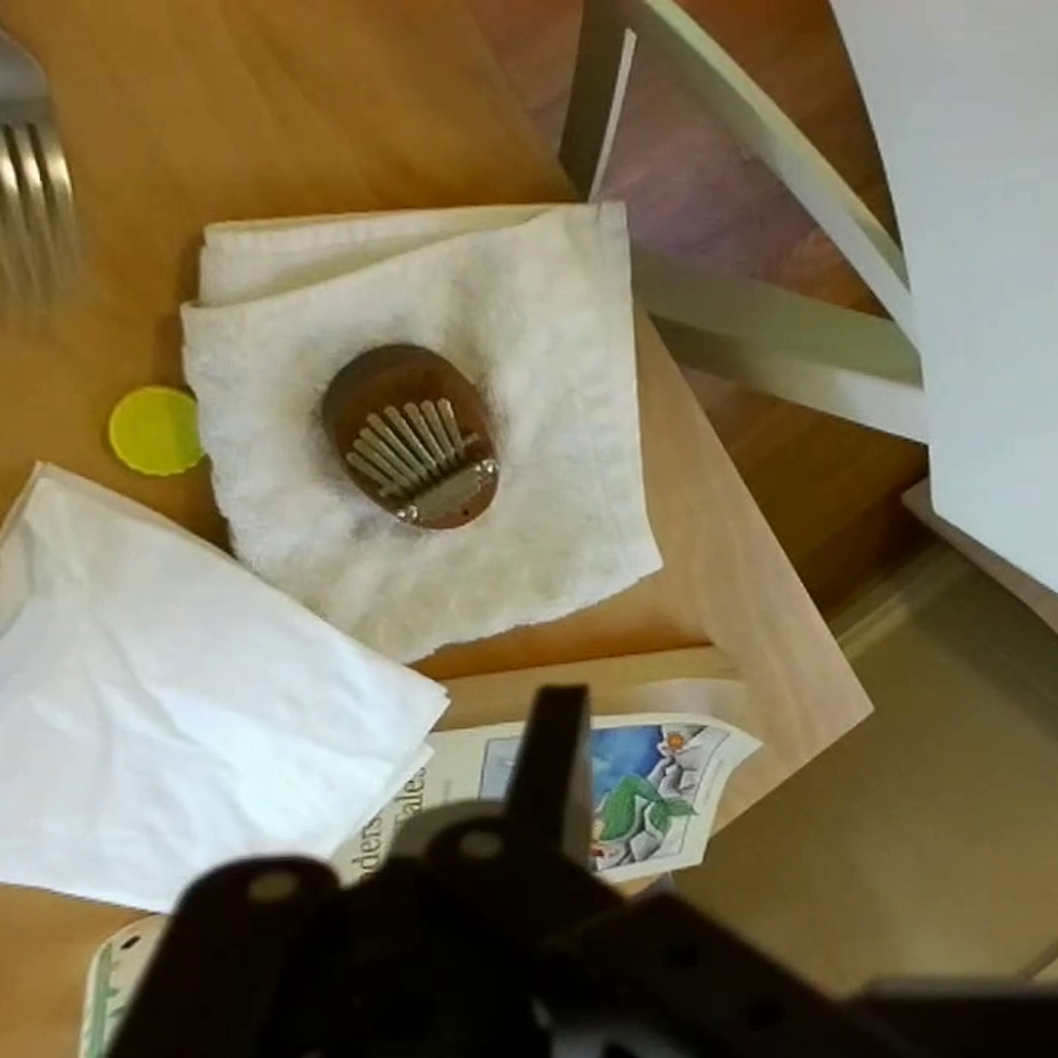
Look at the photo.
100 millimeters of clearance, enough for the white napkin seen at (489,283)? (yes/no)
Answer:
No.
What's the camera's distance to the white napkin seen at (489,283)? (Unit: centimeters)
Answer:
40.4 centimeters.
